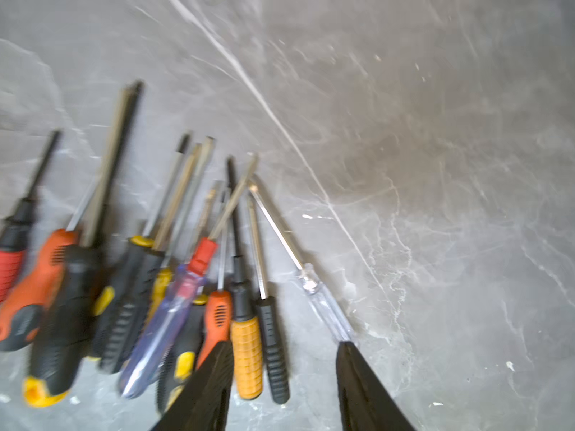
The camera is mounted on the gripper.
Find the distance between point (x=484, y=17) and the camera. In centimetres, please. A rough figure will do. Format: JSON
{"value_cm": 18}
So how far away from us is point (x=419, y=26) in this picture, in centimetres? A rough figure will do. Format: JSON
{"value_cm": 17}
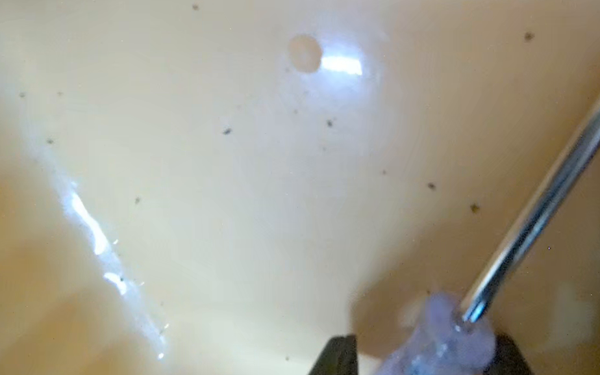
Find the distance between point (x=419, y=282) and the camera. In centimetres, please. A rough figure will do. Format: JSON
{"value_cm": 9}
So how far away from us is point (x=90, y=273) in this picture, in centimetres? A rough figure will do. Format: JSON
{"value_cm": 13}
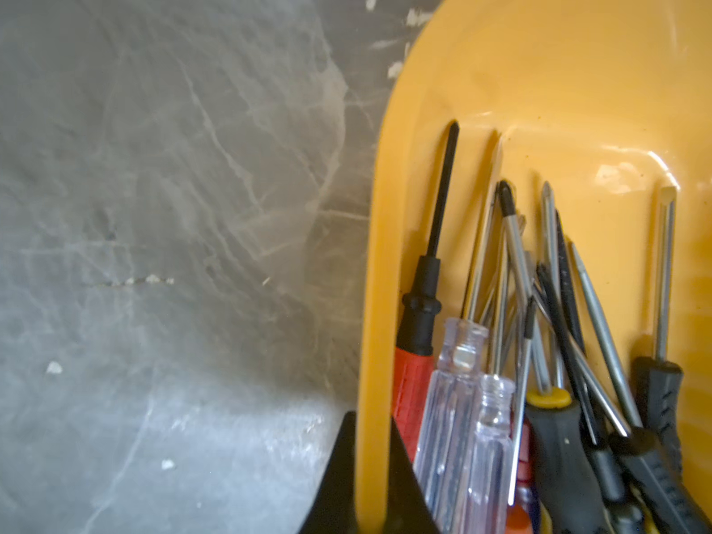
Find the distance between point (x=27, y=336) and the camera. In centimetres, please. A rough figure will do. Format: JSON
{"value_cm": 10}
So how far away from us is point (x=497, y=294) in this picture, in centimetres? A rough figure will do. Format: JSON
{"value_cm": 12}
